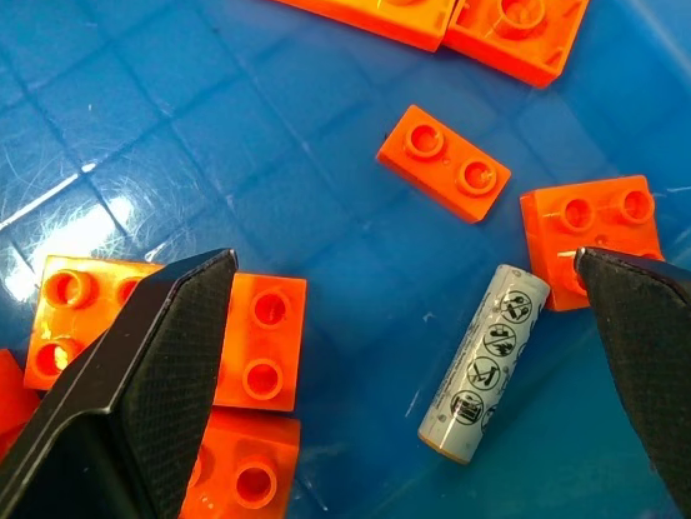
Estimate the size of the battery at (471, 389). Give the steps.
Physical size ≈ 4.6 cm
Opposite edges: (441, 453), (528, 273)
Size in the image = √((528 − 441)² + (453 − 273)²) = 200 px
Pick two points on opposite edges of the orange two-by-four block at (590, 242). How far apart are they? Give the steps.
Physical size ≈ 3.2 cm
Opposite edges: (530, 253), (656, 232)
Size in the image = √((656 − 530)² + (253 − 232)²) = 128 px
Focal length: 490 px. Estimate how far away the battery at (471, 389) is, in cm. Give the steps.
Depth = focal length × physical size / size in the image = 490 × 4.6 / 200 = 11.3 cm
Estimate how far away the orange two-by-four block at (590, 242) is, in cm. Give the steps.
Depth = focal length × physical size / size in the image = 490 × 3.2 / 128 = 12.2 cm
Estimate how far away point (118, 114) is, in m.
0.133
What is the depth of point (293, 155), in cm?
13.3
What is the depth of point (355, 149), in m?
0.134
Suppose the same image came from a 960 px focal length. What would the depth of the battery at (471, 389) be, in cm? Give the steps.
Depth = focal length × physical size / size in the image = 960 × 4.6 / 200 = 22.1 cm
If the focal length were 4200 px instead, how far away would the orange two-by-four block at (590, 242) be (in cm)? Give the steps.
Depth = focal length × physical size / size in the image = 4200 × 3.2 / 128 = 105.0 cm
